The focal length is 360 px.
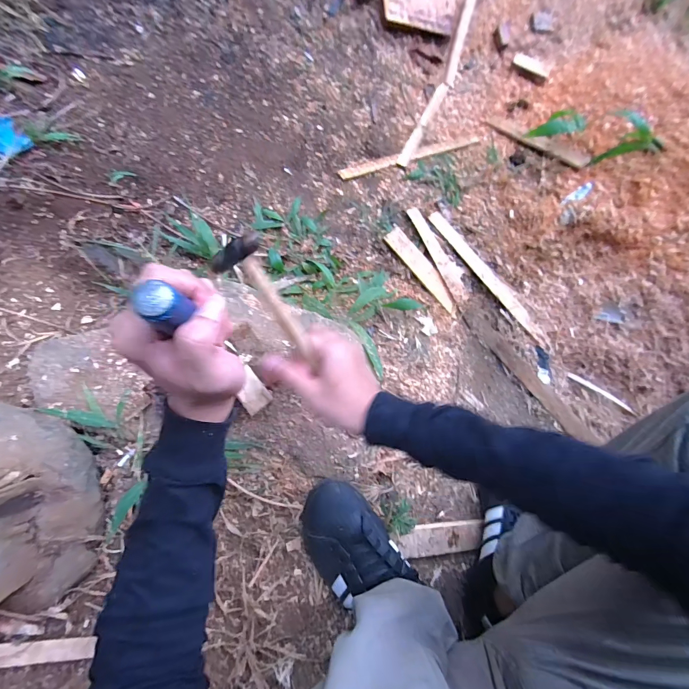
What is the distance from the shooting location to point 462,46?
106.8 centimetres

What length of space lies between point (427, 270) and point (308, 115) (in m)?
0.504

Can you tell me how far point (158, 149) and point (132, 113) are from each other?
4.59 inches

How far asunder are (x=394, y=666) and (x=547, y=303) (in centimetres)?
76.7

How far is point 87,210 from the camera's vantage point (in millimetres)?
629

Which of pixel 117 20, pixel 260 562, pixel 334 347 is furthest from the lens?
pixel 117 20

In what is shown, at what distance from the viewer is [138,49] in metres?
0.838

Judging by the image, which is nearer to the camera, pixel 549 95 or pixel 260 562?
pixel 260 562

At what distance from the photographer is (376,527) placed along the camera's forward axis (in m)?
0.475

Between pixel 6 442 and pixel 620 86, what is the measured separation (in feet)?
5.164

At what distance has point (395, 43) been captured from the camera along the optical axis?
3.326 ft

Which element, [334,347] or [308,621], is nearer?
[334,347]

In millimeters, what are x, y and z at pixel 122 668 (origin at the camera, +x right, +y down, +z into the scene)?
(-158, 231, 258)

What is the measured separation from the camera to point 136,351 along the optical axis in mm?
217

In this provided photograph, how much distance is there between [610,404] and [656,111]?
79.4 centimetres

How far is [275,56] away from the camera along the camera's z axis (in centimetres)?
93.0

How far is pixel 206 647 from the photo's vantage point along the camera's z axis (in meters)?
0.442

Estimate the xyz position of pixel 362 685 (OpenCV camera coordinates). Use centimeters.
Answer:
(1.1, 20.9, 22.2)

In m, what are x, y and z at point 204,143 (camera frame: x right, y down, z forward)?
(-0.298, -0.428, 0.770)

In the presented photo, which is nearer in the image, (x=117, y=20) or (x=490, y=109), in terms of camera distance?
(x=117, y=20)

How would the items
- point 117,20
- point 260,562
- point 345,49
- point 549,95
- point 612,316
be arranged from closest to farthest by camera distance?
point 260,562, point 612,316, point 117,20, point 345,49, point 549,95

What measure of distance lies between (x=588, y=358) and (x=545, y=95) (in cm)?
84.2

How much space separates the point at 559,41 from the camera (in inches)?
46.47
